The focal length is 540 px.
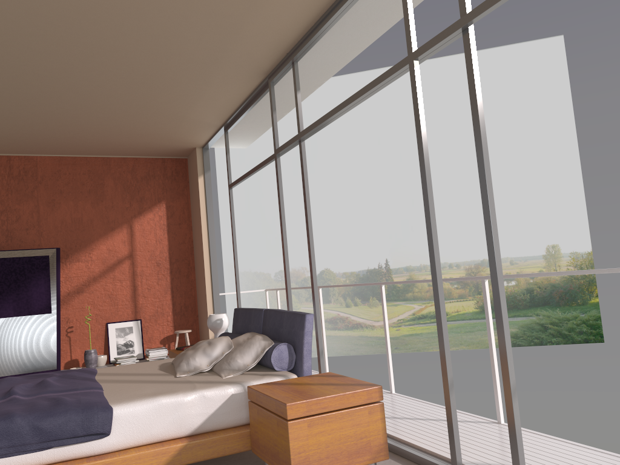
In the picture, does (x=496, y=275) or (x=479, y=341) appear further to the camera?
(x=479, y=341)

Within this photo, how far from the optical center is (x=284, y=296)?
24750mm

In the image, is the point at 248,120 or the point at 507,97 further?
the point at 507,97

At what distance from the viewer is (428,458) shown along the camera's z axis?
10.4 ft

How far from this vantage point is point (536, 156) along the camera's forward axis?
22.3m

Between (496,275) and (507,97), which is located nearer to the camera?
(496,275)

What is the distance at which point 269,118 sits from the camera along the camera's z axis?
6.54 m

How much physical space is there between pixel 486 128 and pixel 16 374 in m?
20.8

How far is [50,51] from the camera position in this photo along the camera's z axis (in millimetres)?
4290

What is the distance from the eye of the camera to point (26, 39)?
4.06 metres

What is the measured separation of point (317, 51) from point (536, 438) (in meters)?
3.47

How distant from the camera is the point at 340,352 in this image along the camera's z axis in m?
23.9

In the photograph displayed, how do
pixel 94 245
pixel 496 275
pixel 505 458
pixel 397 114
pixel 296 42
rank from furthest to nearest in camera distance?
pixel 397 114, pixel 94 245, pixel 296 42, pixel 505 458, pixel 496 275

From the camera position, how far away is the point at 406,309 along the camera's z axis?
23296 mm

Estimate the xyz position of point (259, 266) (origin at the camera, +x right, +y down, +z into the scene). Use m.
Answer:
(-2.37, 1.60, 25.15)

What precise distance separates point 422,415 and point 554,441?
1053mm

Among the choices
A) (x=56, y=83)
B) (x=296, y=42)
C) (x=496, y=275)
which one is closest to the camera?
(x=496, y=275)

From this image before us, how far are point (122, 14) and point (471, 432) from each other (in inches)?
148

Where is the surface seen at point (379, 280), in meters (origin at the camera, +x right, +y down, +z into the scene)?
(3.08, 2.12, 23.67)

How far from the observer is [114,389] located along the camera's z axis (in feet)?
11.5

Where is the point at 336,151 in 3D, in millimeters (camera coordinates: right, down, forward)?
(1231, -3721, 24533)

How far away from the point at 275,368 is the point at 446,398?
118cm

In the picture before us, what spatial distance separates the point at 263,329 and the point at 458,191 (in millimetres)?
20069
